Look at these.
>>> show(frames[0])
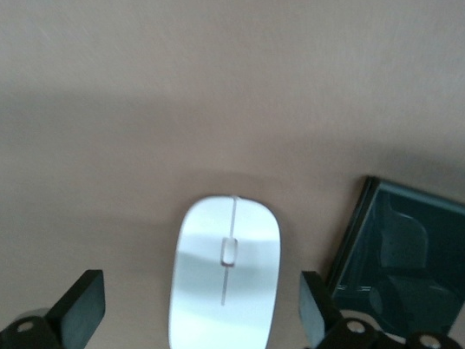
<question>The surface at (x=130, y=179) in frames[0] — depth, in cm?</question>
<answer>Roughly 19.2 centimeters.</answer>
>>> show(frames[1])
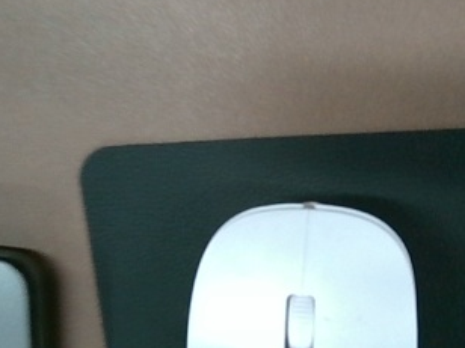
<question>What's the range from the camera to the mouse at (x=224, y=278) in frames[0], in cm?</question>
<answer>I'd say 18.2 centimeters.</answer>
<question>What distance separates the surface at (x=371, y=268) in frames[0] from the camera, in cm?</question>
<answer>That's 18.7 centimeters.</answer>
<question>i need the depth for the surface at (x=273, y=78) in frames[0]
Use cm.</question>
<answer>It's 17.8 centimeters away.</answer>
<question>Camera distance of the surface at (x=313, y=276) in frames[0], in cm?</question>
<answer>15.1 centimeters from the camera.</answer>
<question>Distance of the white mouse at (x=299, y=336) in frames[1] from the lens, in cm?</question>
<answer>Estimated at 14.3 centimeters.</answer>
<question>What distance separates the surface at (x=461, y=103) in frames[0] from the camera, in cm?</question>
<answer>17.8 centimeters or so.</answer>
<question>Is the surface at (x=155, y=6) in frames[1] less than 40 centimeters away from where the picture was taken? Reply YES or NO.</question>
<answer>YES.</answer>
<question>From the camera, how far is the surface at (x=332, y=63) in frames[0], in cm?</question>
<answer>Depth: 17.5 centimeters.</answer>
